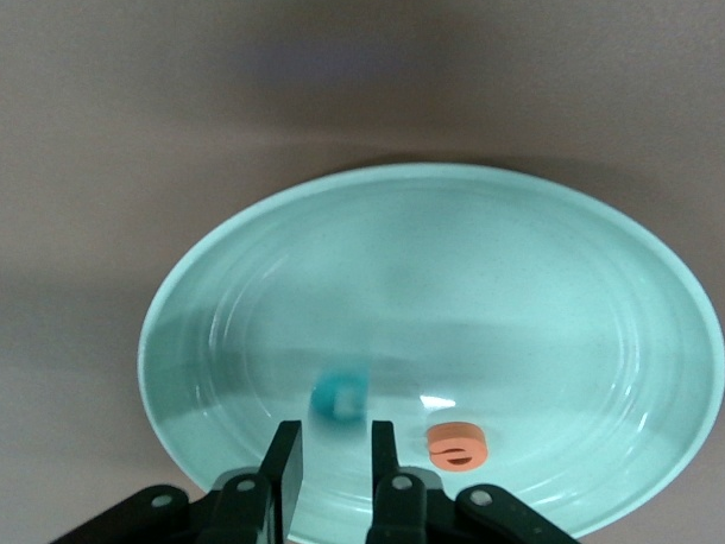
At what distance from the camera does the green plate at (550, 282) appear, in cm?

The camera is separated from the green plate at (550, 282) by 15.0 centimetres.

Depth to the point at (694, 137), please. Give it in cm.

Relative to the camera, the point at (694, 137) sits at a depth of 12.8 centimetres.

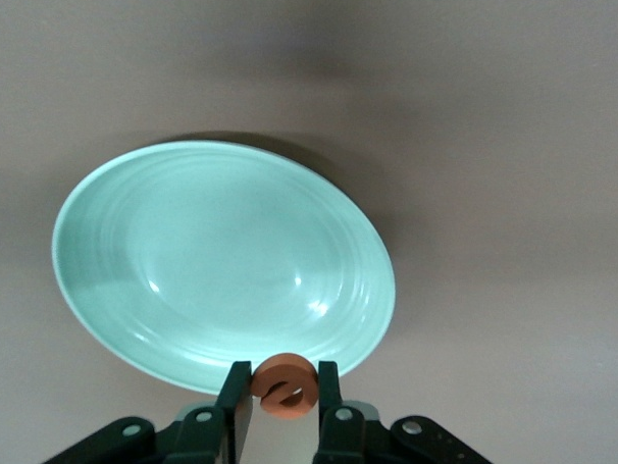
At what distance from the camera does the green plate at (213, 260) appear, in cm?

The camera is separated from the green plate at (213, 260) by 24.1 centimetres.

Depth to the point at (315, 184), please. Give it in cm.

Relative to the camera, the point at (315, 184) sits at a depth of 19.5 centimetres.

